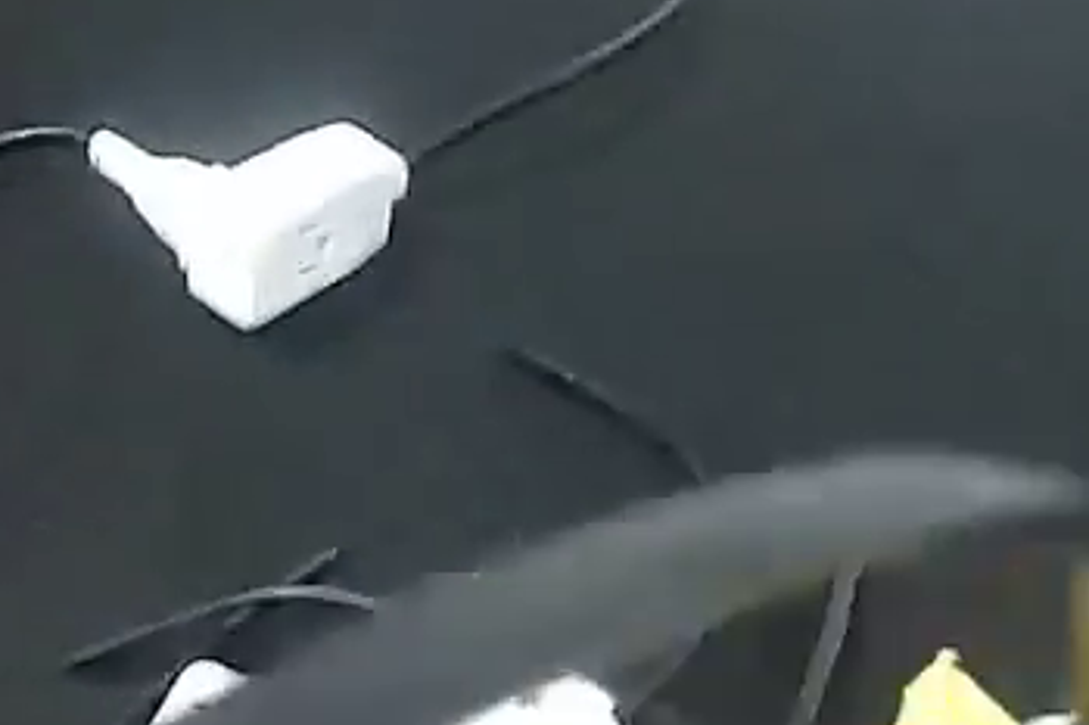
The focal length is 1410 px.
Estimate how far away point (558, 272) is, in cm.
34.3
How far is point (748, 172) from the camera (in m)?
0.373
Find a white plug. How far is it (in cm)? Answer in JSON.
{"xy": [262, 231], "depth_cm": 30.4}
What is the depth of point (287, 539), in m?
0.290
